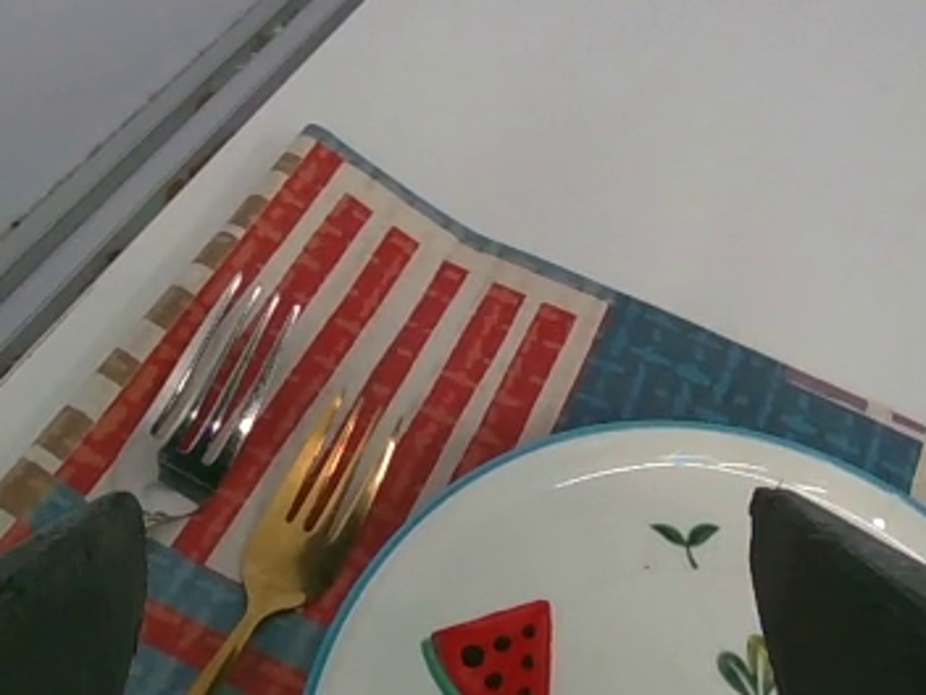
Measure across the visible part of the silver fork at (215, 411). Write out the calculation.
Physical span ≈ 2.5 cm
Edges: (167, 382), (248, 432)
Apparent span = √((248 − 167)² + (432 − 382)²) = 95 px
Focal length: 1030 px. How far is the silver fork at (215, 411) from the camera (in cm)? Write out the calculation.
Depth = focal length × physical span / apparent span = 1030 × 2.5 / 95 = 27.1 cm
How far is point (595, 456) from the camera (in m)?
0.27
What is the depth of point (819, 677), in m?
0.12
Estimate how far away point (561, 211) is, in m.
0.36
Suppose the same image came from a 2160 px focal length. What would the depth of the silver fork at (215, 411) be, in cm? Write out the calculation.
Depth = focal length × physical span / apparent span = 2160 × 2.5 / 95 = 56.8 cm
